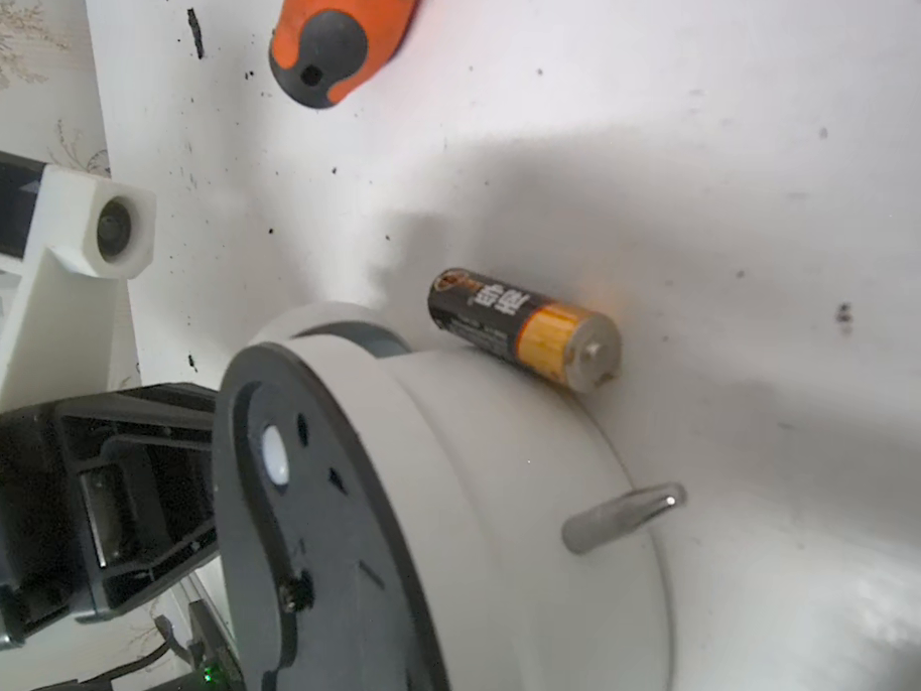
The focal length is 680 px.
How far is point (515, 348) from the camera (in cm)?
13.2
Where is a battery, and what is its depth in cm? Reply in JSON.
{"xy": [522, 329], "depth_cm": 13.1}
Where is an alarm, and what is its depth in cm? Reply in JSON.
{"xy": [442, 639], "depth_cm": 10.0}
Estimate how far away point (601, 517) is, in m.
0.118
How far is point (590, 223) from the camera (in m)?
0.128
